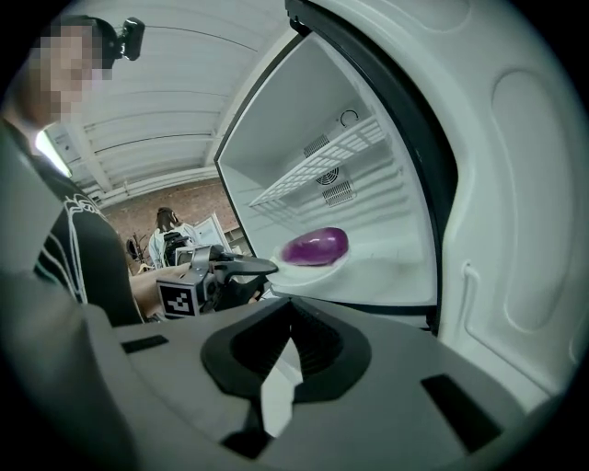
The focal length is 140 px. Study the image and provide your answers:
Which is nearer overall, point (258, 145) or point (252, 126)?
point (252, 126)

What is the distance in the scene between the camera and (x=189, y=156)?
2.14 meters

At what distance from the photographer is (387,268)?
24.0cm

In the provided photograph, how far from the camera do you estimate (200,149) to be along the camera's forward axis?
7.027ft

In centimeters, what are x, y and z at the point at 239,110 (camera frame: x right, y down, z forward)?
(-11.4, -25.5, 22.6)

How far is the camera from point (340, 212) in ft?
1.31

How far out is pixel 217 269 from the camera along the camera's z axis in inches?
8.26

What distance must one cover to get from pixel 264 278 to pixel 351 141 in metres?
0.28

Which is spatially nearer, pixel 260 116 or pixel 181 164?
pixel 260 116

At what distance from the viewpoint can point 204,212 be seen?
8.399ft

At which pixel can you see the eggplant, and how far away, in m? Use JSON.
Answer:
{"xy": [315, 246], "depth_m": 0.178}

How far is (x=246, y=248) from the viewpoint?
297.1cm

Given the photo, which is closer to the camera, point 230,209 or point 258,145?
point 258,145

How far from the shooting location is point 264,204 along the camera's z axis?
42.6 centimetres

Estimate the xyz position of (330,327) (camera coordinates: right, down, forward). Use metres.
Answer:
(0.020, 0.052, 0.065)

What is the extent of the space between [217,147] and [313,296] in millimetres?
2832

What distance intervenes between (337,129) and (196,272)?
1.446 ft

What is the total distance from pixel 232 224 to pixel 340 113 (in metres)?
3.04
